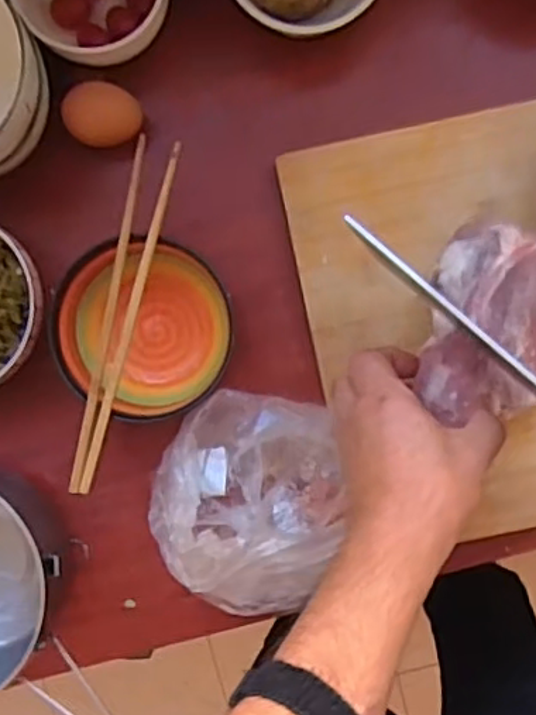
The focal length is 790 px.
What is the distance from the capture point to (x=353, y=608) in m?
0.36

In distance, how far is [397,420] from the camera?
1.442ft

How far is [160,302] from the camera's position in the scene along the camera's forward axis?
1.933 feet

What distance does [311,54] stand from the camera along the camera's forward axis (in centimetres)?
61.0

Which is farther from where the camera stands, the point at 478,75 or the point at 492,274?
the point at 478,75

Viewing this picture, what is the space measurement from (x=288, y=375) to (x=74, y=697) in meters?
0.92

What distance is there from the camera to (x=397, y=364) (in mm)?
501

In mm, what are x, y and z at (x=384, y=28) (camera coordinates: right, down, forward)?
(88, -246, 615)

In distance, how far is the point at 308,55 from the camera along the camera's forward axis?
0.61 meters

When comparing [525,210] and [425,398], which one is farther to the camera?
[525,210]

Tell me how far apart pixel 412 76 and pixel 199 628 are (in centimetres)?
45.9

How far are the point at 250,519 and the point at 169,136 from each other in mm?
289

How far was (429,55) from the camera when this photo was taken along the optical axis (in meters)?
0.62

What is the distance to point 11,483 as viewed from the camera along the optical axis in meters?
0.56

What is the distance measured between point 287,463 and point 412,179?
0.738 feet

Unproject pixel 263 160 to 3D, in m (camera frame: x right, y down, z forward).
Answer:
(-0.003, -0.149, 0.617)

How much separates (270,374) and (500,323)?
18.2 cm

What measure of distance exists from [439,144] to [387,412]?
233 mm

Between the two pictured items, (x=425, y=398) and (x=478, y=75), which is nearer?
(x=425, y=398)

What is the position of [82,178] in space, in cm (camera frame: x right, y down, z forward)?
(-13.5, -12.9, 59.3)

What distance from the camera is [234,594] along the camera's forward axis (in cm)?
52.3
